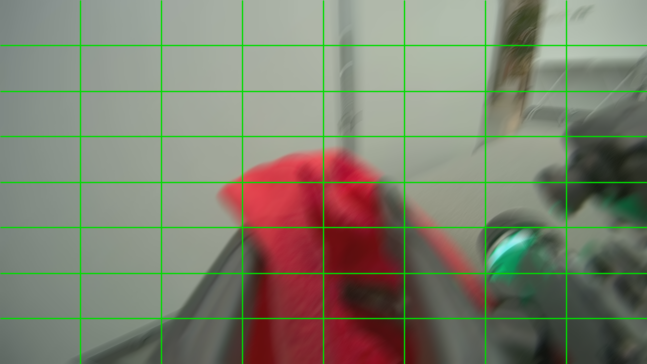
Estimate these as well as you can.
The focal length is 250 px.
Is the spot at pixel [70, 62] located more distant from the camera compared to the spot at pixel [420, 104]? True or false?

False.

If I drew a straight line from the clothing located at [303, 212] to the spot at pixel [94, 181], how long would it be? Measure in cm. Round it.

About 57 cm.

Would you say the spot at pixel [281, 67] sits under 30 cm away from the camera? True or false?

False.

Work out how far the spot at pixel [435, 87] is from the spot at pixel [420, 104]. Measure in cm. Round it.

About 11 cm.

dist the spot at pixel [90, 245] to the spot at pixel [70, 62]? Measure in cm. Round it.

About 35 cm.

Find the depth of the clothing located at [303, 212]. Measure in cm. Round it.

About 9 cm.

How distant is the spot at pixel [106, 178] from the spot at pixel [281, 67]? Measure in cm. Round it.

About 45 cm.

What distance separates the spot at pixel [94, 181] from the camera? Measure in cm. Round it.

About 46 cm.

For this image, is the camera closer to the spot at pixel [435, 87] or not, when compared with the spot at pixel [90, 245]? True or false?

False.

